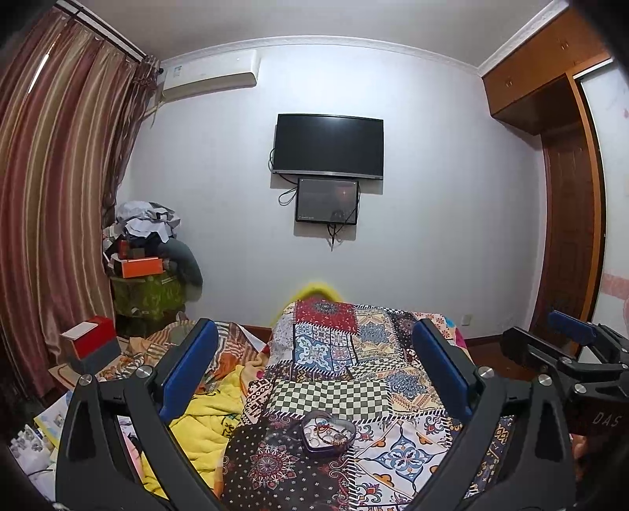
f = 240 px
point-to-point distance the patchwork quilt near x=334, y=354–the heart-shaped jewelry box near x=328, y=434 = 0.42 metres
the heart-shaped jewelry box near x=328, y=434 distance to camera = 0.34 metres
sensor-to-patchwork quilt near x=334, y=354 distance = 0.75 metres
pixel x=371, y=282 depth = 1.66 metres
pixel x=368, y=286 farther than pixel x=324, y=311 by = 0.75 metres
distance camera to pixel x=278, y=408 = 0.41 metres
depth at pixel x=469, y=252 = 1.61 metres
